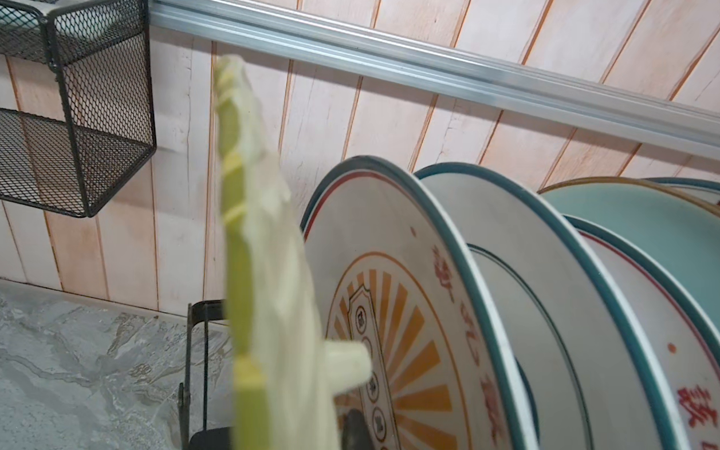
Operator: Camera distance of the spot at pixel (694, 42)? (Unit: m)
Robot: around 0.352 m
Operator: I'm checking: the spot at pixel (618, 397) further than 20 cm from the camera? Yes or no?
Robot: no
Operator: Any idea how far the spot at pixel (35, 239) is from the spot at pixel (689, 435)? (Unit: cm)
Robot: around 62.7 cm
